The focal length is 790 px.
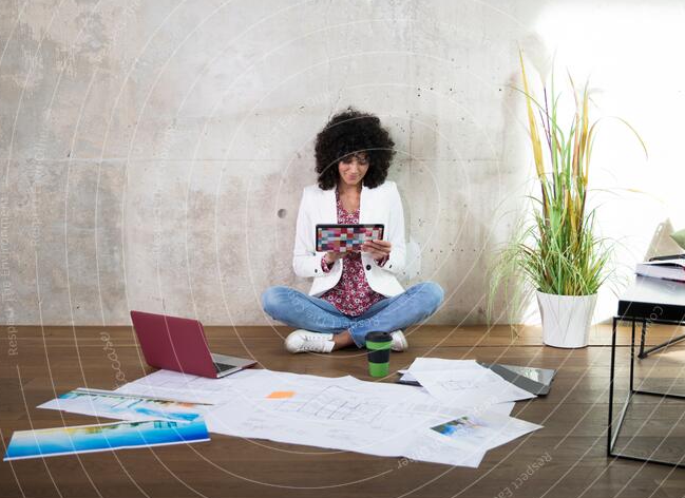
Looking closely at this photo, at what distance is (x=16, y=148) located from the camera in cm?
348

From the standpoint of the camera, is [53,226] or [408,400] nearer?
[408,400]

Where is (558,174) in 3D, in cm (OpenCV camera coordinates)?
(85, -29, 305)

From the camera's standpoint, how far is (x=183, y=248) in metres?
3.51

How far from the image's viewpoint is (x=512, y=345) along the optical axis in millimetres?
3070

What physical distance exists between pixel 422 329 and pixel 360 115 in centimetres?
96

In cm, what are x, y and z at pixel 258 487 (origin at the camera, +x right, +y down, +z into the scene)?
(-19, 53, 175)

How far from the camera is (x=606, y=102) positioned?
337 cm

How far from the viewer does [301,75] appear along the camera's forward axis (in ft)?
11.2

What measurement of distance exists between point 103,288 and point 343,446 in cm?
192

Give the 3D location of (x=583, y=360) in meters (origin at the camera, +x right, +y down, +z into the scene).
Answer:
(0.88, 0.41, 2.84)

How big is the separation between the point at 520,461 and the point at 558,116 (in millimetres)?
1921

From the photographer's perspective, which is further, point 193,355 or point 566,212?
point 566,212

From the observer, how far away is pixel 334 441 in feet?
6.54

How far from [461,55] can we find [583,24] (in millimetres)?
536

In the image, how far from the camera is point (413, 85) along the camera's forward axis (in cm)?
339

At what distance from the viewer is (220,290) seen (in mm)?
3520

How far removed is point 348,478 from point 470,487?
27cm

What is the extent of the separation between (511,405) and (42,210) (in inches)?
89.4

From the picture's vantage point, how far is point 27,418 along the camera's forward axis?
2238 millimetres

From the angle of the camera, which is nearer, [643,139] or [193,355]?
[193,355]
